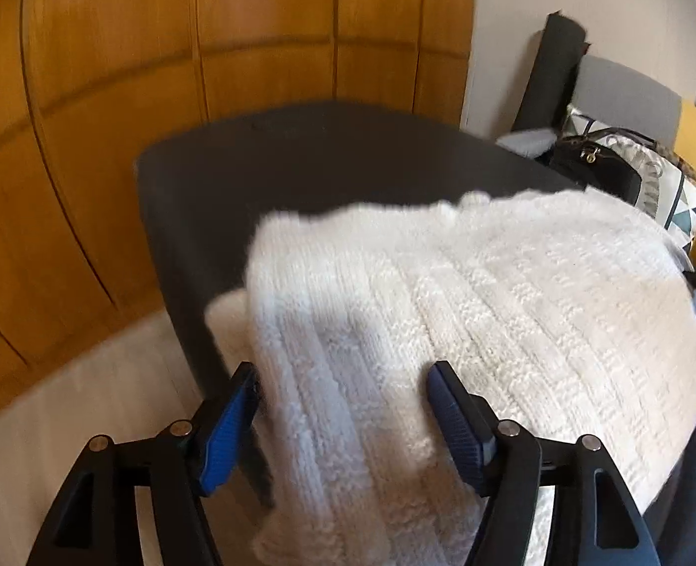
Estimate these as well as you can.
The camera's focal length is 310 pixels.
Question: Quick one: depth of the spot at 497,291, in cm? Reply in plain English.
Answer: The spot at 497,291 sits 13.7 cm from the camera.

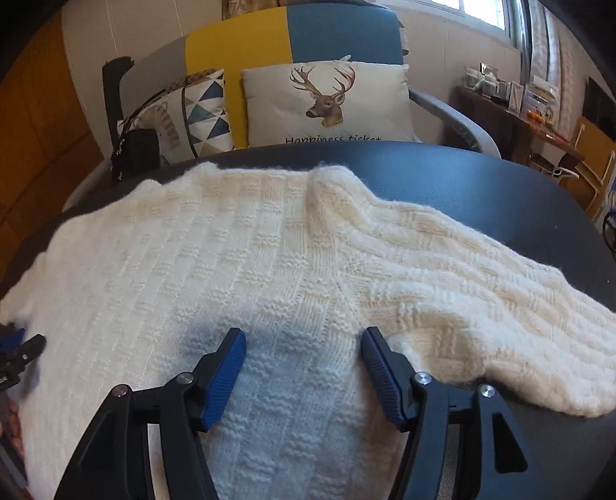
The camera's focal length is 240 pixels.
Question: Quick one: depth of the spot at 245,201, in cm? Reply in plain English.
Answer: The spot at 245,201 sits 19.0 cm from the camera.

